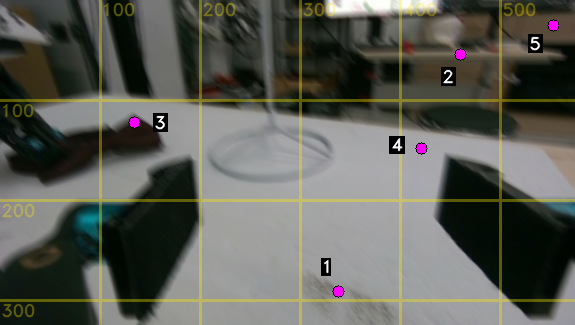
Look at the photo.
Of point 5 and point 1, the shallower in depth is point 1.
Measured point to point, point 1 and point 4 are 23.0cm apart.
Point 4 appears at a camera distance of 33.4cm.
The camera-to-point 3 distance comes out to 36.2cm.
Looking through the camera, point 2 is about 123.8cm away.
